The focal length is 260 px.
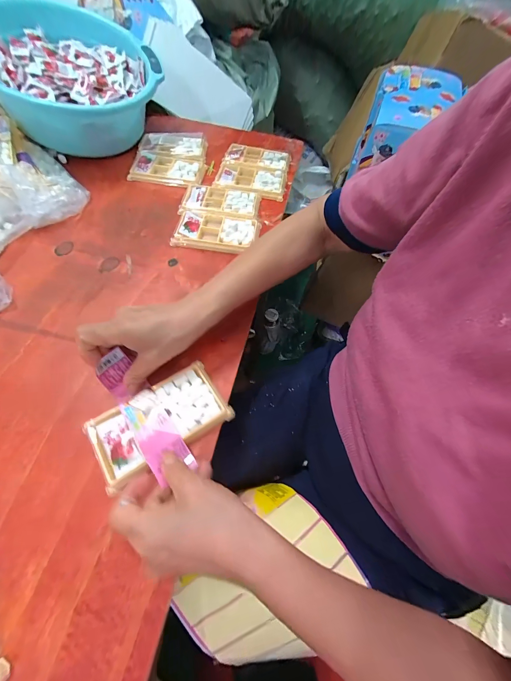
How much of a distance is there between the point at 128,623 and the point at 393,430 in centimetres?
26.6

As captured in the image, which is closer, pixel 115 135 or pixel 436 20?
pixel 115 135

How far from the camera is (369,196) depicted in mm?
262

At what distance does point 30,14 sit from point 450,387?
84.4 cm

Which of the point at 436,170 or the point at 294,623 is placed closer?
the point at 294,623

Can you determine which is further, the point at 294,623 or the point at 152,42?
the point at 152,42

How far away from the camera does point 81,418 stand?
0.28 m

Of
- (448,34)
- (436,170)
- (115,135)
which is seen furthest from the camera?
(448,34)

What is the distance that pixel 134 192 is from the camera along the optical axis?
18.96 inches

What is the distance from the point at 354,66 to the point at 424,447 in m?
1.31

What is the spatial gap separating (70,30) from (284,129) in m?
0.78

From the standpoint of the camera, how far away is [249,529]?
0.19 metres

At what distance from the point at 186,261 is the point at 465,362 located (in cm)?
36.7

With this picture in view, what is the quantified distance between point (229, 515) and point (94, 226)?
0.46m

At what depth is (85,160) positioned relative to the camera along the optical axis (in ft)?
1.66

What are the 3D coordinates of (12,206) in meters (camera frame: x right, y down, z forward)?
(-0.366, -0.202, 0.398)

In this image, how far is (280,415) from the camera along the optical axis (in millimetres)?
368

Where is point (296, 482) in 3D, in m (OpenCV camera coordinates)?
(0.054, 0.187, 0.349)

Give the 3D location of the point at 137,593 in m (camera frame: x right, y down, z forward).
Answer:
(-0.099, 0.213, 0.222)

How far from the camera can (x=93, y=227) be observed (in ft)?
1.41

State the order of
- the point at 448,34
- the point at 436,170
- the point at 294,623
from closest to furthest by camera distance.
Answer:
the point at 294,623, the point at 436,170, the point at 448,34

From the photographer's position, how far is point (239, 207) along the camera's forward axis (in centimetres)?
46.5

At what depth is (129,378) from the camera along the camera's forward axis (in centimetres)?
28.7
